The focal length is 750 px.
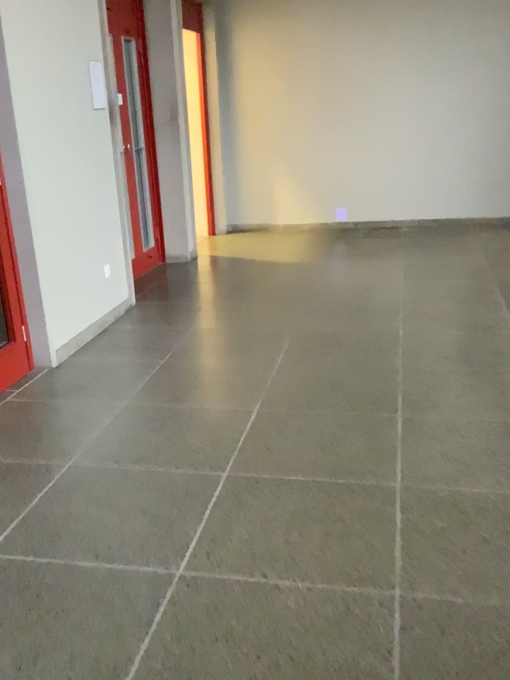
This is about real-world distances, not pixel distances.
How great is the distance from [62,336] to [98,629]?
8.78 ft

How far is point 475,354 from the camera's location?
4292 millimetres

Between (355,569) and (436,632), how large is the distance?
14.2 inches

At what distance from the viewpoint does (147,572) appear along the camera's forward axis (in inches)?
93.4

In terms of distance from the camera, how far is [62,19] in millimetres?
4507

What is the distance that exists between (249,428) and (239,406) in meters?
0.26

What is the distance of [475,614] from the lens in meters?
2.14

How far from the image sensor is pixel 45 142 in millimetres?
4287

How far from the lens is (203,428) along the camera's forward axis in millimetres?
3431

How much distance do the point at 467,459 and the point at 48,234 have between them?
266 centimetres

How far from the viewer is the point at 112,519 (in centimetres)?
269

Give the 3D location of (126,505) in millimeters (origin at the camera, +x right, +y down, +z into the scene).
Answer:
(-486, 627, 2780)

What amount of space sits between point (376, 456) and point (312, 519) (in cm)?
57

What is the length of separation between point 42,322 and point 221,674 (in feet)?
9.07

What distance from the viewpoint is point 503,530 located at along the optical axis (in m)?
2.56

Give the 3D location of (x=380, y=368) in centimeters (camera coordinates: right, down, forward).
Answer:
(69, 16, 411)

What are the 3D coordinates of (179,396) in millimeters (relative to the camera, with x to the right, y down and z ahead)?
(-391, 292, 3819)

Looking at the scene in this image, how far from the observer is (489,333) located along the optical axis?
15.3 ft
